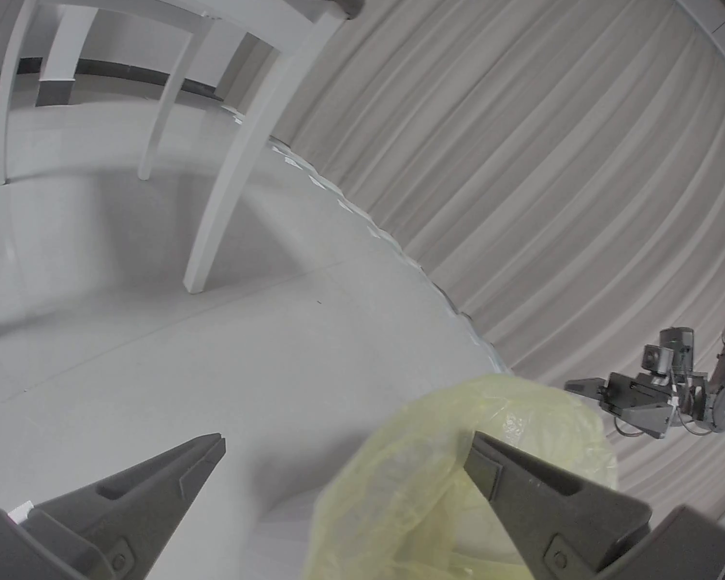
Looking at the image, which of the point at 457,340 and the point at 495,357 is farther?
the point at 495,357

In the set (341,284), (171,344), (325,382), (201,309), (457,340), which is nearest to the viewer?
(171,344)

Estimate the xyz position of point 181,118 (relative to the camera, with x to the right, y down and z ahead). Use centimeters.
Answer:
(-78.5, -80.9, 83.3)

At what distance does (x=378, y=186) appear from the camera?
4.189ft

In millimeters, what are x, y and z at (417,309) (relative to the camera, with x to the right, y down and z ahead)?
(205, 70, 933)

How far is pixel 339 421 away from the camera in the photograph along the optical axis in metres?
0.370

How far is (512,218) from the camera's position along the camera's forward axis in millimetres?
1068

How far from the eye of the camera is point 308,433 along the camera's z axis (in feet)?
1.052

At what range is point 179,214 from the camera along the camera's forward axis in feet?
1.456

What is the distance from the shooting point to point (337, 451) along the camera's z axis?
32.7 centimetres

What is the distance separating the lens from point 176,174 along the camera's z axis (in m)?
0.531

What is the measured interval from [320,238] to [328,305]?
317 millimetres

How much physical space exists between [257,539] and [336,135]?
155.3cm

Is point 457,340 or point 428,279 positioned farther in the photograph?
point 428,279

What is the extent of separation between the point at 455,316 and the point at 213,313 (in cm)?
110.0

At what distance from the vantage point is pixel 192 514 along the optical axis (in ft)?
0.527

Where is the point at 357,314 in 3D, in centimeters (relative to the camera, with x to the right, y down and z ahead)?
(-1.1, 6.3, 63.2)

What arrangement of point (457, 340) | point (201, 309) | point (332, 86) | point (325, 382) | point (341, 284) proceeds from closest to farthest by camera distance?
1. point (201, 309)
2. point (325, 382)
3. point (341, 284)
4. point (457, 340)
5. point (332, 86)

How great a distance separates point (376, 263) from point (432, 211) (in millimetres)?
443

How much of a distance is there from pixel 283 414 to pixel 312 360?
0.404 feet

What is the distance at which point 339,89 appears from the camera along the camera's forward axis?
1.167 metres

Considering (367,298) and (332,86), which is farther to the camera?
(332,86)

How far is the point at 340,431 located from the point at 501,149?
4.083 ft
